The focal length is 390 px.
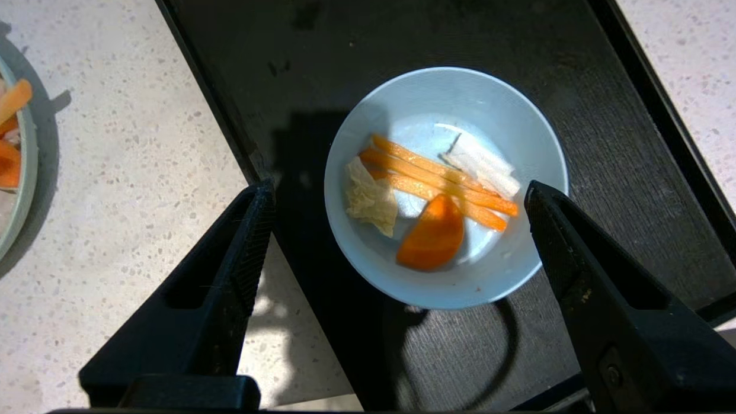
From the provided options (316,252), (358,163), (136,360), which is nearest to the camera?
(136,360)

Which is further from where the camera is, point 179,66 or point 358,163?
point 179,66

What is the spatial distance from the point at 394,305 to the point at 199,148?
15.9 cm

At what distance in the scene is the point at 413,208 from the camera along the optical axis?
0.23 meters

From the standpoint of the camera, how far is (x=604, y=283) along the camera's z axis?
0.08m

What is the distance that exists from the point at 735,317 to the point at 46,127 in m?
0.45

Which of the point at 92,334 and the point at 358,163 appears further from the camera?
the point at 92,334

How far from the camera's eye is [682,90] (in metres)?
0.26

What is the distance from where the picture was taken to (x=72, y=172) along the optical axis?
0.24 metres

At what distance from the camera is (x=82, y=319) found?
0.785 feet

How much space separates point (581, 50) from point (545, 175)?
0.357 ft

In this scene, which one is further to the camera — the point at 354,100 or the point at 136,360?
the point at 354,100

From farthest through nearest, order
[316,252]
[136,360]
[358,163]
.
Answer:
[316,252], [358,163], [136,360]

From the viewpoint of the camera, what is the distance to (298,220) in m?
0.24

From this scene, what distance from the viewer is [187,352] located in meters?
0.07

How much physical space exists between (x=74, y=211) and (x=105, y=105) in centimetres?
7.0

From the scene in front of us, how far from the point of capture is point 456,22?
249mm

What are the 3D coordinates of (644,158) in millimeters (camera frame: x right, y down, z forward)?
(179, -32, 249)

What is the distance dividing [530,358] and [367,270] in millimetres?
129

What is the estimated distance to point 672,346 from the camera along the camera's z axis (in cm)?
6.6

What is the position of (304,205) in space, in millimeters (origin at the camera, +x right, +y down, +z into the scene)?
(-40, -1, 240)

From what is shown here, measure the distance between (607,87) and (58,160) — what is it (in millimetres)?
354

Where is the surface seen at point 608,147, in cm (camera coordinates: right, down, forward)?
(15.6, -3.8, 24.9)
